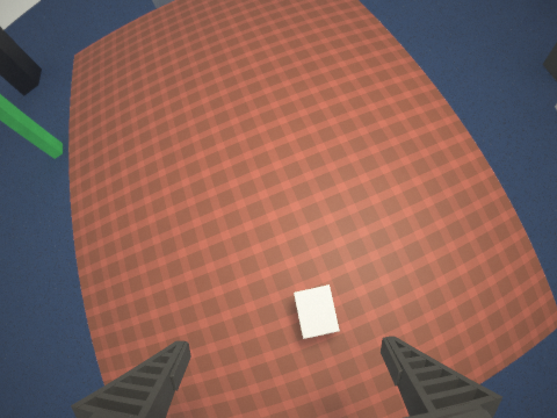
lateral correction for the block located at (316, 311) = right
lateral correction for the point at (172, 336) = left
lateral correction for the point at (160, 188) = left
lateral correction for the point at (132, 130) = left
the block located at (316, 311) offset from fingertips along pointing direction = 13.6 cm
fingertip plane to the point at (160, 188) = 27.6 cm
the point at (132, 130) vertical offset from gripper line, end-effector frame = up 12.1 cm
